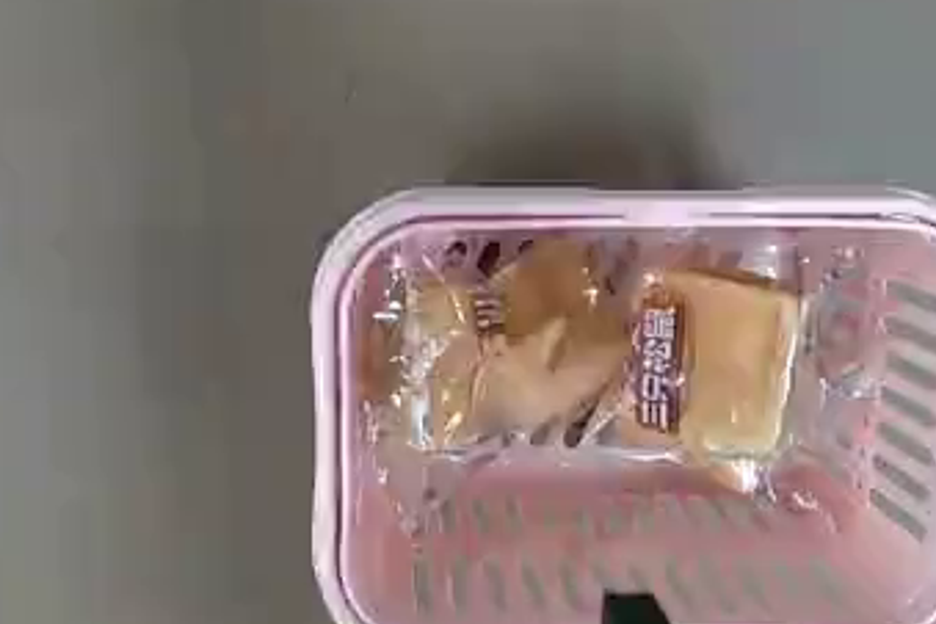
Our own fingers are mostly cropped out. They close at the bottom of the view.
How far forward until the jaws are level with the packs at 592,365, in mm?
Measured along the approach axis, the fingertips are short of the packs at 592,365 by 360 mm.
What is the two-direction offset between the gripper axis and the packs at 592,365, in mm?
Aligning the claw with the packs at 592,365 in gripper coordinates takes 120 mm to the right and 54 mm down.
